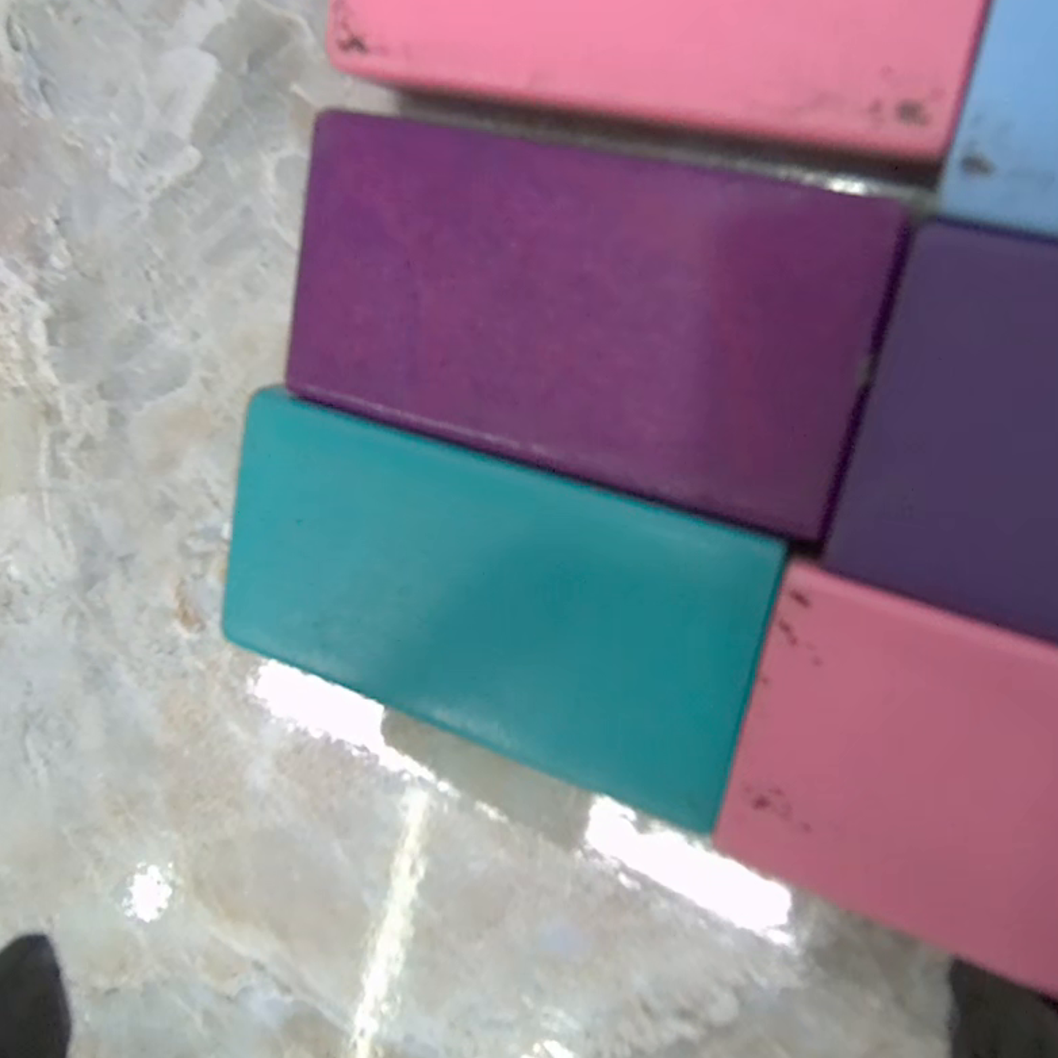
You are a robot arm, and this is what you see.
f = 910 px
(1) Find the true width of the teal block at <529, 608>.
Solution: about 0.029 metres
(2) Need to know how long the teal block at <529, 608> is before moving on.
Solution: about 0.060 metres
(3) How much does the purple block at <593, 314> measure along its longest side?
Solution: about 0.059 metres
